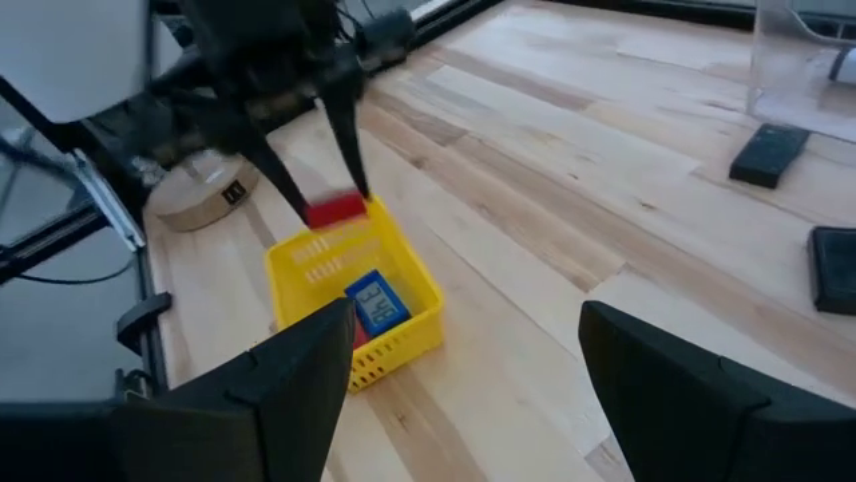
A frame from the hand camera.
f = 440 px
What's the forward offset of the yellow tray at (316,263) from the fingertips along the tool axis? Use cm. Tell me briefly. Looks like 27.4 cm.
The gripper needs to line up with the yellow tray; what side-to-side move does that take? Use cm. Tell me briefly. Something like 11.4 cm to the left.
I need the distance between the fingertips and the red charger block at (340,208). Use cm. Tell me briefly. Something like 17.1 cm.
